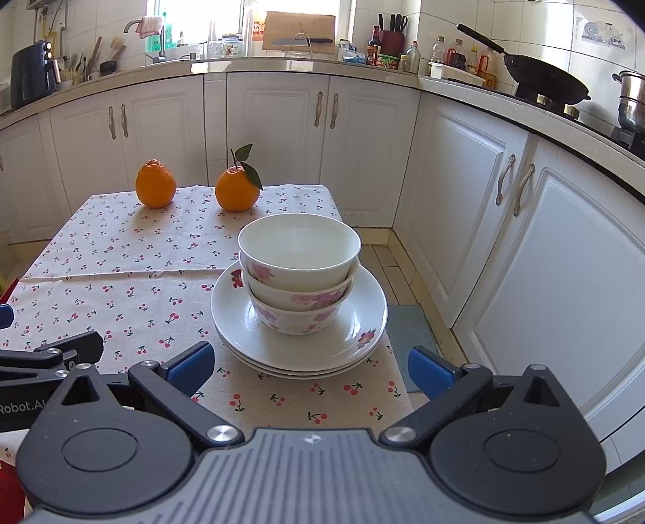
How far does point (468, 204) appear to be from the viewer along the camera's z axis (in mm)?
839

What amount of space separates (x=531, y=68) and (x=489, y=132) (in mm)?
295

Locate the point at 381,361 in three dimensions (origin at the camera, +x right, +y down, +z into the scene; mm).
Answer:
(64, 105, 305)

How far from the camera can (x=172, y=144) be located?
1.042m

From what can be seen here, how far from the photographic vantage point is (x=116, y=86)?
2.632 feet

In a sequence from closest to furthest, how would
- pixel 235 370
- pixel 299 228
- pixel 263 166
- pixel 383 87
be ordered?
pixel 235 370
pixel 299 228
pixel 383 87
pixel 263 166

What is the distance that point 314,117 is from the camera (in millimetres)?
1083

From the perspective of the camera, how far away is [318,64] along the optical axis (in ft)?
3.023

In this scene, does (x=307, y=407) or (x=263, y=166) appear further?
(x=263, y=166)

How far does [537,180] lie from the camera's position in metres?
0.563

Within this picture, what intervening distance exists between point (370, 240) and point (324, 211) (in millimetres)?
943

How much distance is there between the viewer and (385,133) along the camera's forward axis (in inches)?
45.47

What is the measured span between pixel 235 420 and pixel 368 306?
0.590 ft

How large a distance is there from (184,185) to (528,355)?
1.352 metres

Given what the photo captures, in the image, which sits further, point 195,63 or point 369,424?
point 195,63

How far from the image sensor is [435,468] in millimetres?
41

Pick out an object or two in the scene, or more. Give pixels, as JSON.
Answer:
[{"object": "wok", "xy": [545, 80]}]

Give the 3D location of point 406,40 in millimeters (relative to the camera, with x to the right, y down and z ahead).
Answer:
(434, -1128, 1184)
